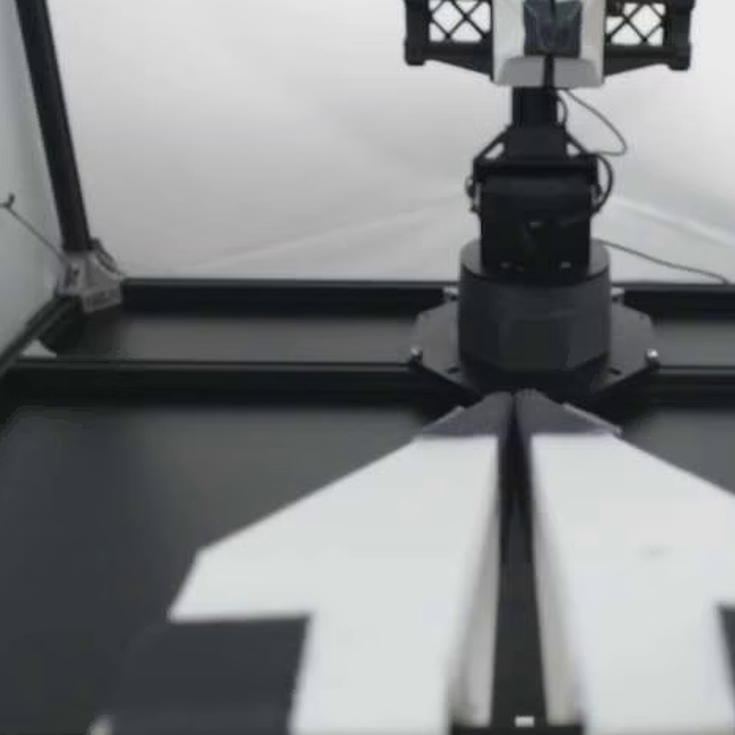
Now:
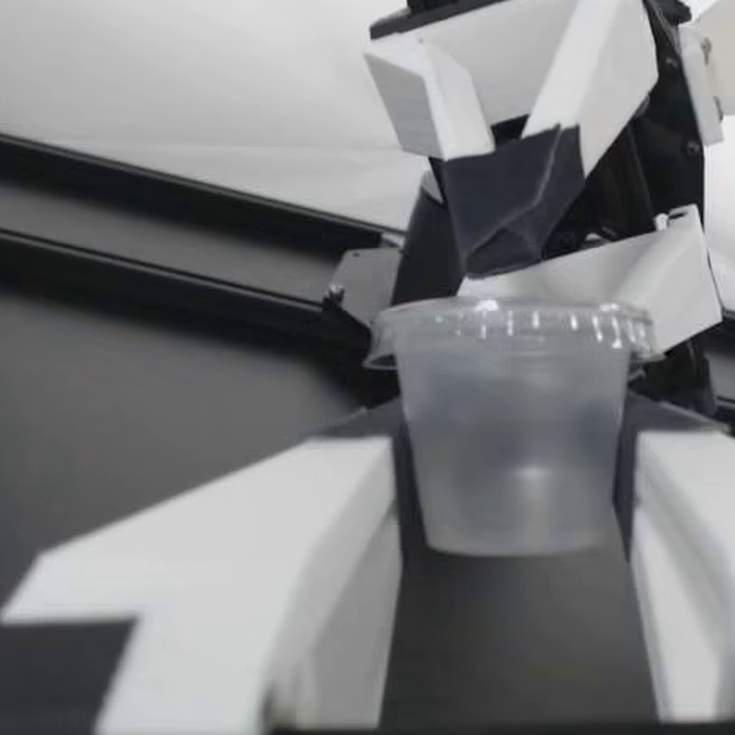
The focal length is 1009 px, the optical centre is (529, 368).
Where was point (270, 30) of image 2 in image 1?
[322, 144]
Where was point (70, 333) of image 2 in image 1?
[240, 430]
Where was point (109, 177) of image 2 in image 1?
[232, 296]
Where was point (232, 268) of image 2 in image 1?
[338, 349]
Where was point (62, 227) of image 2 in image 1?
[211, 347]
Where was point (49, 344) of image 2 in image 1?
[230, 442]
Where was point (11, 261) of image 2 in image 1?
[187, 385]
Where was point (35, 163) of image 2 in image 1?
[177, 298]
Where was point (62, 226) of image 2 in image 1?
[210, 346]
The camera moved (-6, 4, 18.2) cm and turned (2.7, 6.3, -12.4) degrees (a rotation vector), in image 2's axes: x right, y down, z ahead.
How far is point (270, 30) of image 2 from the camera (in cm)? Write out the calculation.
Match in image 1: (322, 144)
Lens distortion: small
With the camera's turn undone = (322, 144) rotated by (-2.7, -6.3, 12.4) degrees = (256, 136)
Parallax in y = 136 − 30 = 106 px
Pixels from centre = 136 − 368 = -232 px
Depth = (focal length × move down − pixels from centre × move ahead) / parallax = (1009 × 4 − (-232) × 18.2) / 106 = (4036 − (-4222.4)) / 106 = 8258.4 / 106 = 77.9 cm
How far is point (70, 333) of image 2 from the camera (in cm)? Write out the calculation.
Match in image 1: (240, 430)
Lens distortion: small
With the camera's turn undone = (240, 430) rotated by (-2.7, -6.3, 12.4) degrees = (103, 402)
Parallax in y = 402 − 333 = 69 px
Pixels from centre = 402 − 368 = 34 px
Depth = (focal length × move down − pixels from centre × move ahead) / parallax = (1009 × 4 − 34 × 18.2) / 69 = (4036 − 618.8) / 69 = 3417.2 / 69 = 49.5 cm
